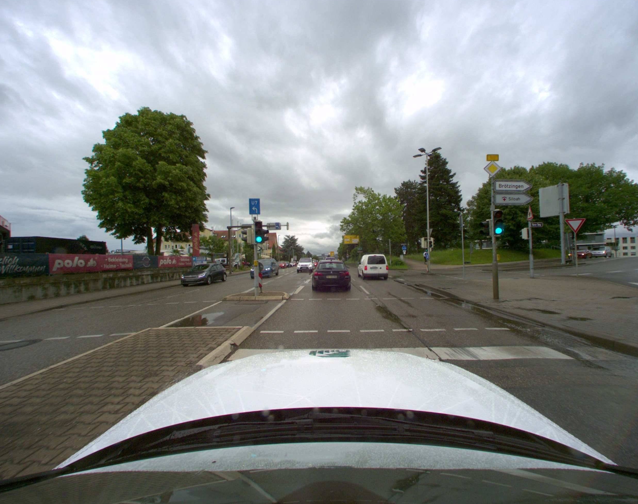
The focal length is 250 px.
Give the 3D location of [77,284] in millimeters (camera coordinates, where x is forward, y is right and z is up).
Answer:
(13142, -12316, -1677)

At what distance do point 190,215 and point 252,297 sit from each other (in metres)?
21.7

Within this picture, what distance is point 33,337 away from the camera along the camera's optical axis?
5603 millimetres

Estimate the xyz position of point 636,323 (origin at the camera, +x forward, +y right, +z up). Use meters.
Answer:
(4.87, 6.47, -1.43)

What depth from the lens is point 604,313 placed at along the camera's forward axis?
227 inches

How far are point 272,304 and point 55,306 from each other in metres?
8.69

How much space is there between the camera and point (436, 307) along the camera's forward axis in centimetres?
734

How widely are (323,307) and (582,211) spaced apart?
64.4m

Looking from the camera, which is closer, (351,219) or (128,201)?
(128,201)

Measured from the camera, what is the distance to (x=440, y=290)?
1075cm

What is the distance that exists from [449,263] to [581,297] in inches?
1117

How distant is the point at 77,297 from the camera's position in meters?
12.0

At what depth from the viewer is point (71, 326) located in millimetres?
6484

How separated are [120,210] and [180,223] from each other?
627 centimetres

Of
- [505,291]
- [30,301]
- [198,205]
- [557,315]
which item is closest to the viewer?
[557,315]

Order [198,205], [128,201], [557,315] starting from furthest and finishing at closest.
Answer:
[198,205]
[128,201]
[557,315]

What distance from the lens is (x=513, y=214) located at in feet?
120

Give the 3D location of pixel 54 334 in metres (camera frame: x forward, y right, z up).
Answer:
(5.73, -5.88, -1.82)

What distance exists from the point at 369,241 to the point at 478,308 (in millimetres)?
40716

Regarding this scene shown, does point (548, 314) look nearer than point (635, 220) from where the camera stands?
Yes

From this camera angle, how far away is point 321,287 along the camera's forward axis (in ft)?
38.5

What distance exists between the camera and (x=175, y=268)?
21782mm

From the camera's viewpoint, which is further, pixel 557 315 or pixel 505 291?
pixel 505 291
